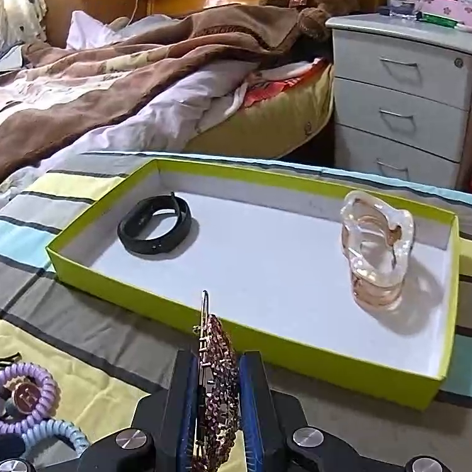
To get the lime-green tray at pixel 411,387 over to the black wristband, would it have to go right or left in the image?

Left

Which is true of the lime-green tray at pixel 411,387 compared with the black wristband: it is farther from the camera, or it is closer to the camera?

Closer

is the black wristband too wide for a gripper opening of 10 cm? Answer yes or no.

No

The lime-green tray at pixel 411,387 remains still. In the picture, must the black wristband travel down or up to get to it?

Down

